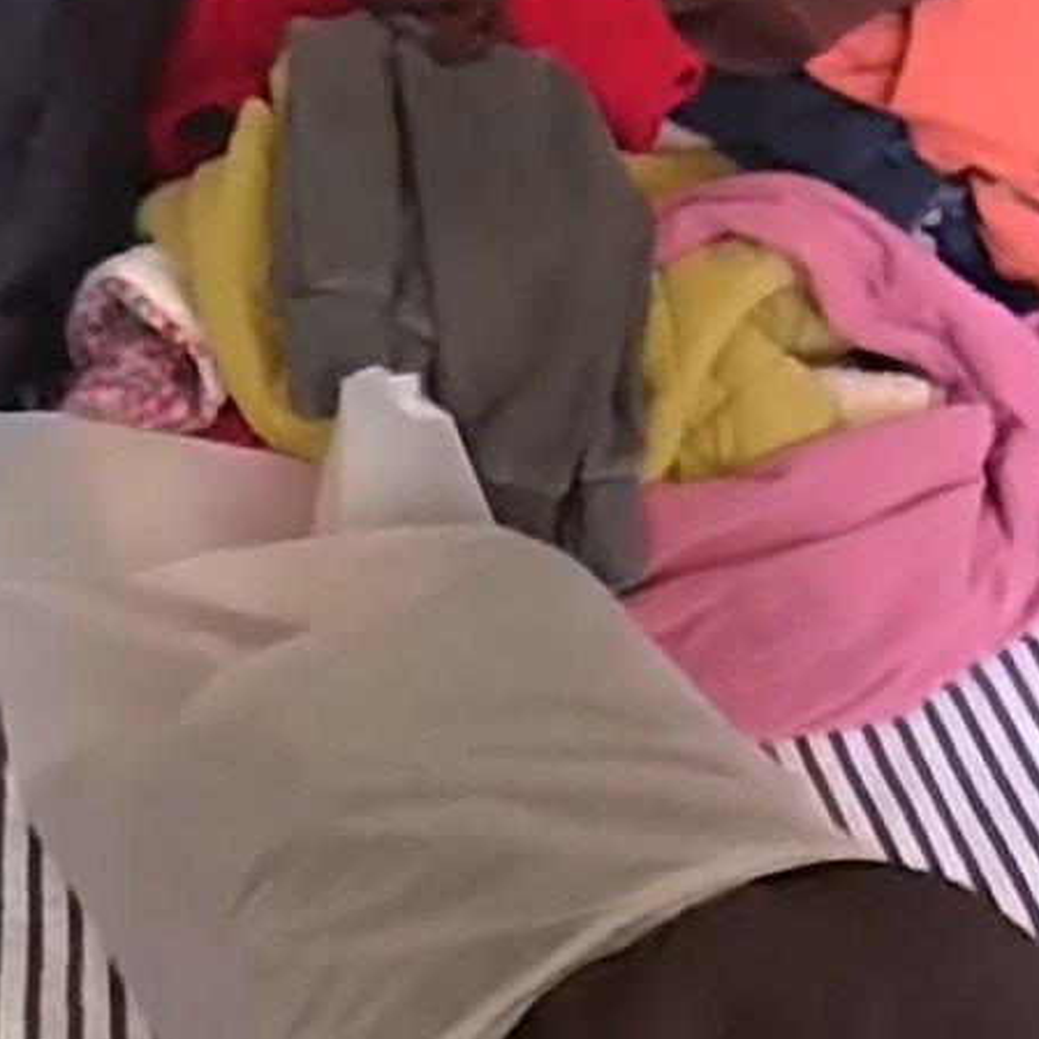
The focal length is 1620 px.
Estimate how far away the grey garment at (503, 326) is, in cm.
86.7
